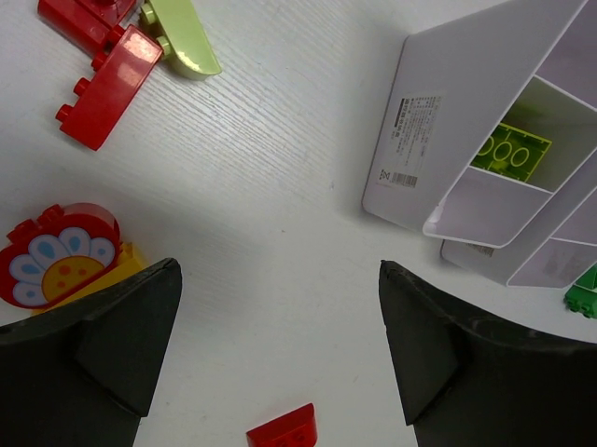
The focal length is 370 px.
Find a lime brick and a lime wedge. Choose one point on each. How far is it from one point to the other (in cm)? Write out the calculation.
Lime brick: at (511, 154), depth ≈ 23.9 cm
Lime wedge: at (182, 37), depth ≈ 19.0 cm
Difference across the image ≈ 20.8 cm
Depth difference = 23.9 - 19.0 = 4.9 cm
Distance = √(difference across the image² + depth difference²) = √(20.8² + 4.9²) = 21.4 cm
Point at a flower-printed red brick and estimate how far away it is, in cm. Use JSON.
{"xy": [56, 261], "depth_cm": 19.1}
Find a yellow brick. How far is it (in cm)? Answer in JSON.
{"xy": [120, 266], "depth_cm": 20.6}
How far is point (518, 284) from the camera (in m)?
0.31
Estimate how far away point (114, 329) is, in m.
0.09
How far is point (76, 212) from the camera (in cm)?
19.1
